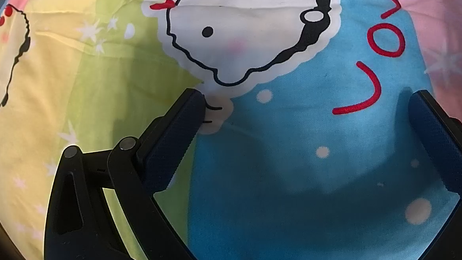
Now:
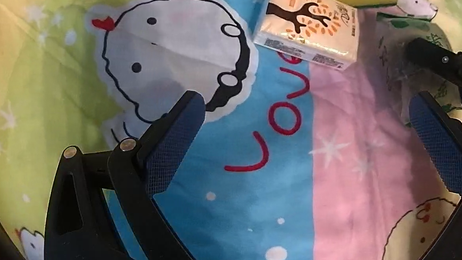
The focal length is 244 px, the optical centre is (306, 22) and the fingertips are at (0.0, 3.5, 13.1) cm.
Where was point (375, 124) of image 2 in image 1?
out of view
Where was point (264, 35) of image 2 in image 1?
out of view
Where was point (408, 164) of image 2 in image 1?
out of view
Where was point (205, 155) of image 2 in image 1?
[307, 101]
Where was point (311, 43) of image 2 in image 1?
out of view
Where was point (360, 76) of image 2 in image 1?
out of view
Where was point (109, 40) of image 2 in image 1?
[172, 17]
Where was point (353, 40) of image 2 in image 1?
out of view
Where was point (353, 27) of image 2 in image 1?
out of view
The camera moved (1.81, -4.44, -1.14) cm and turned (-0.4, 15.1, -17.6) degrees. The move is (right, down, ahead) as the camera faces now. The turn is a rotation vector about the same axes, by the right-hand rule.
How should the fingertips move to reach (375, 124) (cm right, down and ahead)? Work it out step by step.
Match in image 1: out of view, so can't triangulate
Estimated depth ≈ 16.7 cm
Right of the camera ≈ 5.2 cm
Down from the camera ≈ 7.7 cm
From the fingertips = (right, down, depth) − fingertips = (5.2, 7.7, 16.7) − (0.0, 3.5, 13.1) = (5.2, 4.2, 3.6) cm
Would closing now pinch that exact spot? no
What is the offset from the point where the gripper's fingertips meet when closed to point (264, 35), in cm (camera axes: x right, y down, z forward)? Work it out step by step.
Match in image 1: out of view, so can't triangulate
Estimated depth ≈ 15.5 cm
Right of the camera = (x − centre x) × depth / focal length = (264 − 306) × 15.5 / 244 = -2.7 cm
Down from the camera = (y − centre y) × depth / focal length = (35 − 22) × 15.5 / 244 = 0.8 cm
From the fingertips = (right, down, depth) − fingertips = (-2.7, 0.8, 15.5) − (0.0, 3.5, 13.1) = (-2.7, -2.7, 2.4) cm
Would closing now pinch that exact spot? no
